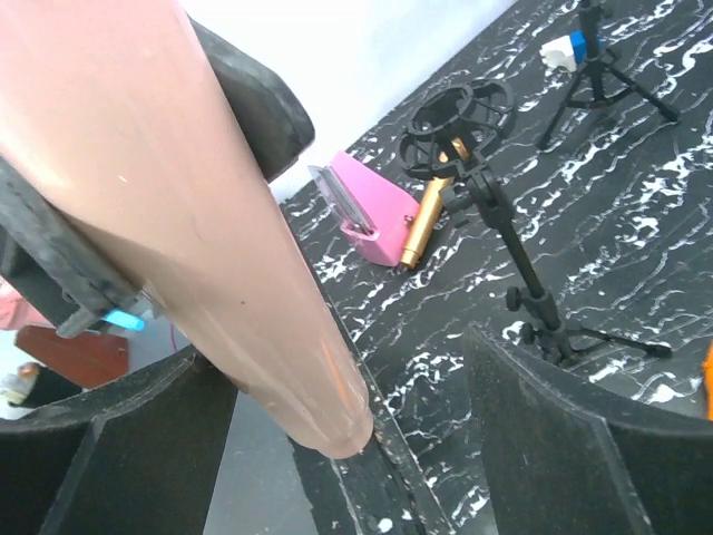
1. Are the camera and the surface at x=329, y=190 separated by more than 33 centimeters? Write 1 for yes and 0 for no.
1
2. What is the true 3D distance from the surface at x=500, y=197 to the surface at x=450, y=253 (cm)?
37.7
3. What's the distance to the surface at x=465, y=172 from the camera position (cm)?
27.7
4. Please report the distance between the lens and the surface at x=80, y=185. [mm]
64
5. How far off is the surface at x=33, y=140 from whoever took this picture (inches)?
2.4
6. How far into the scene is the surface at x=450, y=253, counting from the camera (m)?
0.633
